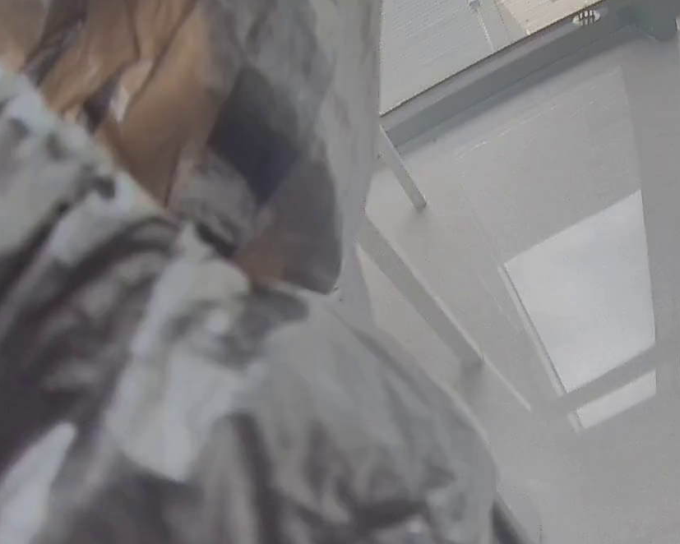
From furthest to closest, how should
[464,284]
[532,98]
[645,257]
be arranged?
[532,98]
[464,284]
[645,257]

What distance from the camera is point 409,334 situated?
0.659 meters

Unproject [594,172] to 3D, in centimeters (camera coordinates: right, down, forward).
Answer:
(41.7, -16.3, 60.9)

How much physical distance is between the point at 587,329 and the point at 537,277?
0.386ft

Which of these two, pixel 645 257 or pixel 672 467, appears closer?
pixel 672 467

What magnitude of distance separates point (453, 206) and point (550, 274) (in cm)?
26.0

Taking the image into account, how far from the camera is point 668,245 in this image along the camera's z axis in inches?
18.17

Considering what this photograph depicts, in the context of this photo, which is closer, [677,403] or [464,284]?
[677,403]

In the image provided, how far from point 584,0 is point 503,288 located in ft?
2.612

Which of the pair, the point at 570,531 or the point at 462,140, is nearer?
the point at 570,531

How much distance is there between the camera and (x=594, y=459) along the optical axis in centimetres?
38.9

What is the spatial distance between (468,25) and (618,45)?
0.363 metres

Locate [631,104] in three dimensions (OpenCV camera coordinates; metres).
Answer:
(0.539, -0.316, 0.642)

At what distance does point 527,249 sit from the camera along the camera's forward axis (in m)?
0.608

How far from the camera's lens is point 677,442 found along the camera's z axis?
0.339 metres

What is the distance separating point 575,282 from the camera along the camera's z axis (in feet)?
1.724

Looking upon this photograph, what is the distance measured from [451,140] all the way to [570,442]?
2.257ft

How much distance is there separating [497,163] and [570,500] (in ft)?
1.975

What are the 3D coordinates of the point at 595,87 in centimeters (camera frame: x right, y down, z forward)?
(51.7, -38.4, 72.5)

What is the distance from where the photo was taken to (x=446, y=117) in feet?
3.035

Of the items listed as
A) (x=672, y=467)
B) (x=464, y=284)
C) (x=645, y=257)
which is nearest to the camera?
(x=672, y=467)

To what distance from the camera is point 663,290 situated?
17.17 inches

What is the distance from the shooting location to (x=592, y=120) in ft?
2.227
